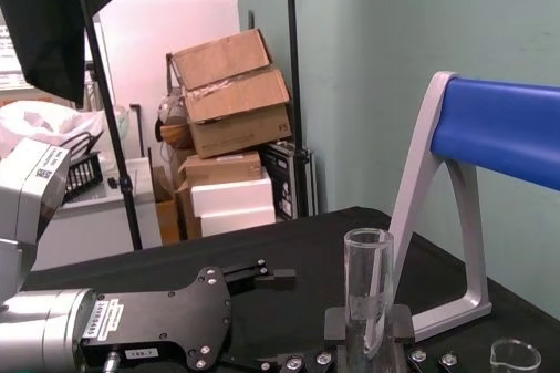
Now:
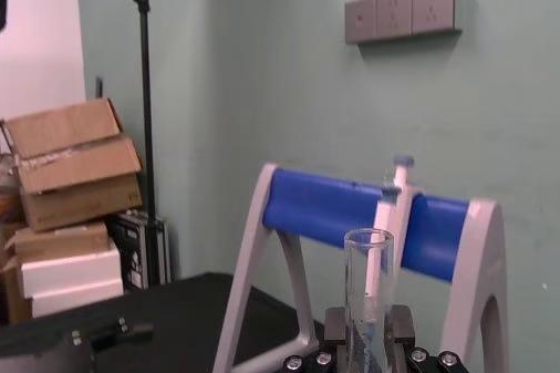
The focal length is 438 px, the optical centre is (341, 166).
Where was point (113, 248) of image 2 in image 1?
[266, 176]
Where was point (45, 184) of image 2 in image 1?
[207, 114]
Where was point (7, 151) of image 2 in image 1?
[176, 83]
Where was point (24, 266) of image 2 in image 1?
[194, 188]
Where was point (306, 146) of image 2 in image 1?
[467, 67]
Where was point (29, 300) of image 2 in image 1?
[198, 219]
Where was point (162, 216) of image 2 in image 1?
[309, 147]
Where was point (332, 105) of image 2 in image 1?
[505, 12]
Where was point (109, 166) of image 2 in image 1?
[260, 97]
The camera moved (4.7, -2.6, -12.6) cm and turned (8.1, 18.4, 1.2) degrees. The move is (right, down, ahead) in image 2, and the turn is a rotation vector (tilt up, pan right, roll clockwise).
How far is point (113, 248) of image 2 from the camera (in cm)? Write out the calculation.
In image 1: (266, 176)
Lens distortion: small
With the camera's turn undone = (266, 176) rotated by (-8.1, -18.4, -1.2) degrees = (105, 247)
Shift in x = 105 - 113 = -8 px, too small to triangulate
Depth ≈ 169.9 cm
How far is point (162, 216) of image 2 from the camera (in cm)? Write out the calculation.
In image 1: (309, 147)
Lens distortion: small
With the camera's turn undone = (309, 147) rotated by (-8.1, -18.4, -1.2) degrees = (158, 213)
Shift in x = 158 - 162 = -4 px, too small to triangulate
Depth ≈ 179.5 cm
